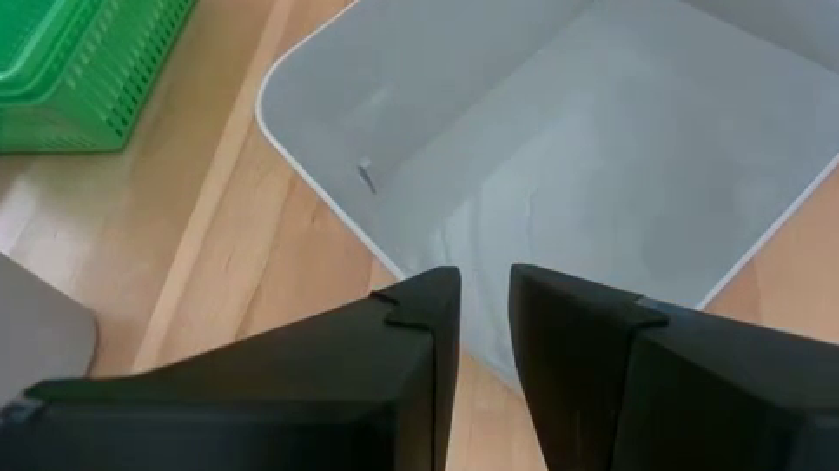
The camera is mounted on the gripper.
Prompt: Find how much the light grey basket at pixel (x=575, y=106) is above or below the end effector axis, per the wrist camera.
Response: Up 0.9 cm

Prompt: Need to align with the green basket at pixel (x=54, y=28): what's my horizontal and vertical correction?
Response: Left 17.6 cm; up 4.3 cm

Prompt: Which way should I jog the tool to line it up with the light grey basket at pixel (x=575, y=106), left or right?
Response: Right

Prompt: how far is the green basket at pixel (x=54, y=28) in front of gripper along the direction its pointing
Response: 15.8 cm

